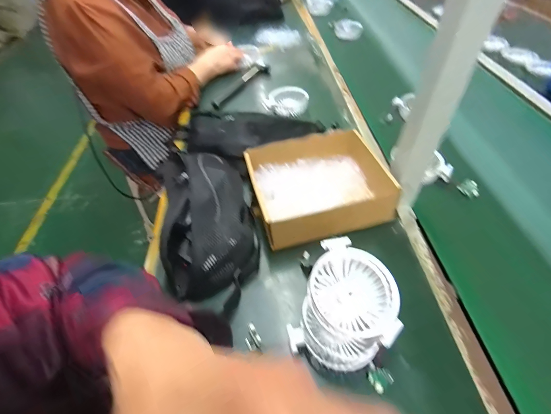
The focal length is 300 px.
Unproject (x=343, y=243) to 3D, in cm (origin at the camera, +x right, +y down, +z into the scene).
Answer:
(7.7, 4.1, 33.7)

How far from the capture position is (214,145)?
579 mm

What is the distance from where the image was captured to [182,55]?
787 millimetres

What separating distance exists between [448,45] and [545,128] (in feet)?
1.767

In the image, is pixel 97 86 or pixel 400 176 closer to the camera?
pixel 400 176

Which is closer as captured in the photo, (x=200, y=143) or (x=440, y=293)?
(x=440, y=293)

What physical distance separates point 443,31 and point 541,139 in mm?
546

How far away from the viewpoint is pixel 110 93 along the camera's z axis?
67.5 cm

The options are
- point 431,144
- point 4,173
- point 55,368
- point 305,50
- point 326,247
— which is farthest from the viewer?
point 4,173

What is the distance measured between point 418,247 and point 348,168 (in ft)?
0.573

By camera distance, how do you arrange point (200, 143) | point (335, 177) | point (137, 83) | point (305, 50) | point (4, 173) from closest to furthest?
point (335, 177)
point (200, 143)
point (137, 83)
point (305, 50)
point (4, 173)

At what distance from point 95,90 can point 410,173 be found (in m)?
0.698

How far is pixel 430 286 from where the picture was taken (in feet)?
1.332

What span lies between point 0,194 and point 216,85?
1.909 m

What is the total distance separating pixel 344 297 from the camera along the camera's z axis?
0.319 meters

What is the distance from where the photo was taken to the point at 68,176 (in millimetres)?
1620

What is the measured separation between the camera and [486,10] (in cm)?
27.8

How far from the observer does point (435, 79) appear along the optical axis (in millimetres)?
336

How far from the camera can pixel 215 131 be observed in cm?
57.9

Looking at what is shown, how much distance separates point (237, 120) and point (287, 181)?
0.169 m

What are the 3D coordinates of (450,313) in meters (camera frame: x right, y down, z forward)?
(0.227, 0.138, 0.385)

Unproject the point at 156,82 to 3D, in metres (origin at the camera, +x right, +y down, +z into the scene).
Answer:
(-0.265, -0.277, 0.660)

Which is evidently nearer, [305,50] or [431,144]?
[431,144]
